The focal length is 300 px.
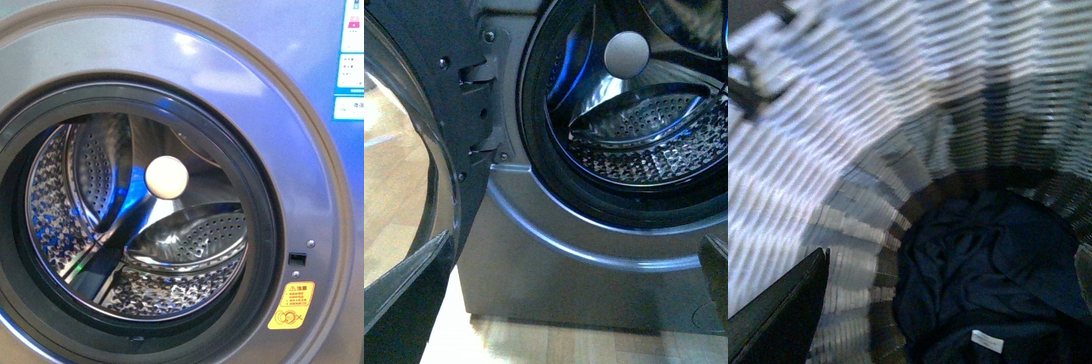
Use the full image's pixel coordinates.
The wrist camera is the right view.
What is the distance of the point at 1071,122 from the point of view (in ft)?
0.85

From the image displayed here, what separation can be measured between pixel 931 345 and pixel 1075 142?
29.7 cm

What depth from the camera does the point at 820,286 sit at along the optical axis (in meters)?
0.09

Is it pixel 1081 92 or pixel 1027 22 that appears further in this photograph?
pixel 1081 92

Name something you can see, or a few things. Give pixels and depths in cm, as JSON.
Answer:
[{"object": "dark navy clothes", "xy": [994, 281], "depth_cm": 36.2}, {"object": "woven basket", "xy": [813, 152], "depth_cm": 21.6}]

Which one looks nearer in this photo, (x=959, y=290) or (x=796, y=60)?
(x=796, y=60)

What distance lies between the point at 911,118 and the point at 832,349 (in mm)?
229

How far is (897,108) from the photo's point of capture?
230mm

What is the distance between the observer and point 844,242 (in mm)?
295

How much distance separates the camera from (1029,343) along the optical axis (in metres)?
0.34

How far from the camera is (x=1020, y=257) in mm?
365

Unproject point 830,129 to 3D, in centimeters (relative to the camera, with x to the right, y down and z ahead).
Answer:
(-5.5, -3.7, 21.1)

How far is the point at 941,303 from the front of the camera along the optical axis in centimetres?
39.6

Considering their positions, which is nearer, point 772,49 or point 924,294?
point 772,49

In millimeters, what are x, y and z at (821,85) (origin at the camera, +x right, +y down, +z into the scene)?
(-52, -57, 181)

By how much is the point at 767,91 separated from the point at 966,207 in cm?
28.3

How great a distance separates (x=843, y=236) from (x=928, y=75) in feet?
0.56

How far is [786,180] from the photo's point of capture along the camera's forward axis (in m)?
0.21
